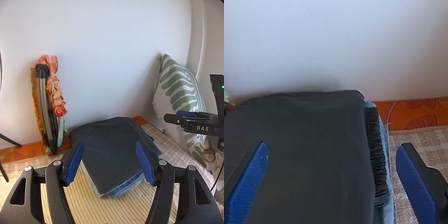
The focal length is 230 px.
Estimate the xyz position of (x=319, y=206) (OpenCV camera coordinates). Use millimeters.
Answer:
(-17, 102, 233)

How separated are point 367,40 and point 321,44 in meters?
0.08

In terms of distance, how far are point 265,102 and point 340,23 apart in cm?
18.5

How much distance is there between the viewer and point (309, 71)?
0.42 m

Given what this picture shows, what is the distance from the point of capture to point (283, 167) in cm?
27.6

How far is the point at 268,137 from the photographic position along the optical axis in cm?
31.7

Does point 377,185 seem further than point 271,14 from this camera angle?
No

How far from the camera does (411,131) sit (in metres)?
0.41

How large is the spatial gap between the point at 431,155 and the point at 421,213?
32.6cm

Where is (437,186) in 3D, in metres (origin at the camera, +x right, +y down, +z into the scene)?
(0.039, 0.029, 0.079)

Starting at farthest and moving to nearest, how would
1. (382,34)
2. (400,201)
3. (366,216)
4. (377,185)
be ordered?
(382,34) → (400,201) → (377,185) → (366,216)

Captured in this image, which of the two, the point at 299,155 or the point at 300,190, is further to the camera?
the point at 299,155

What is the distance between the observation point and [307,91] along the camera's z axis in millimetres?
447

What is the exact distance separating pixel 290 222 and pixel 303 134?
123 mm

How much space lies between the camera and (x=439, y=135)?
1.317ft

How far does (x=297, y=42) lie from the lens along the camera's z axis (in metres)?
0.37

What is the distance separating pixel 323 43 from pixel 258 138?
188 mm

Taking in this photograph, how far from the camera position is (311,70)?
1.360 ft

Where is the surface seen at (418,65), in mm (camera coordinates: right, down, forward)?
(159, -87, 417)

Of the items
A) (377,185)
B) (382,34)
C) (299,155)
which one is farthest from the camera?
(382,34)

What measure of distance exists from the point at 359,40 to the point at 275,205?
28.7 cm

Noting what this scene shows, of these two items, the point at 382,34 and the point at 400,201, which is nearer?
the point at 400,201

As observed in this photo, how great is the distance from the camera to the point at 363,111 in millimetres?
310
